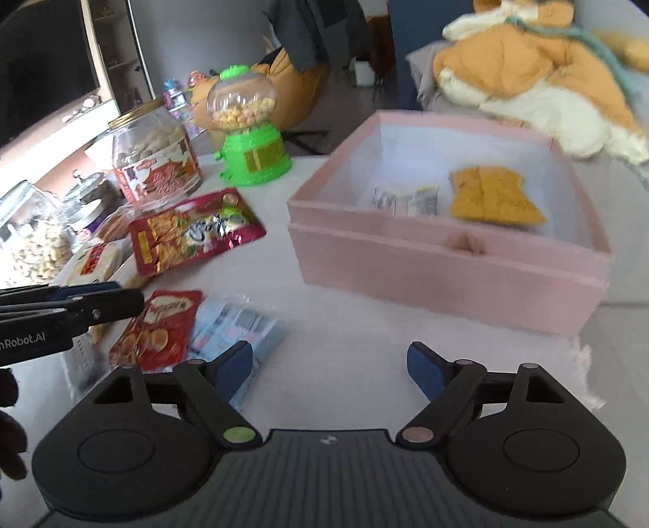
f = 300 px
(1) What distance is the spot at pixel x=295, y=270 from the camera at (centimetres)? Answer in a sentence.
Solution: From the viewpoint of this photo, the spot at pixel x=295, y=270 is 23.1 cm away.
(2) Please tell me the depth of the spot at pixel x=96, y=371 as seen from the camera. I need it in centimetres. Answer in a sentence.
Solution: The estimated depth of the spot at pixel x=96, y=371 from the camera is 17.7 cm.
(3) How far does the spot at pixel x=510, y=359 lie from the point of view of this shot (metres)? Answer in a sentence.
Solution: The camera is separated from the spot at pixel x=510, y=359 by 0.150 m.
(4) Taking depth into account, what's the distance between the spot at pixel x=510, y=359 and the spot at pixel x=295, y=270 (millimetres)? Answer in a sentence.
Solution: In the real scene, the spot at pixel x=510, y=359 and the spot at pixel x=295, y=270 are separated by 163 mm, point to point.
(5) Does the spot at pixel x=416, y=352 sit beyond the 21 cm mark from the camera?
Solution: No
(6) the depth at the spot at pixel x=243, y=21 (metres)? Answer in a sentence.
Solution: The camera sees the spot at pixel x=243, y=21 at a depth of 2.922 m.
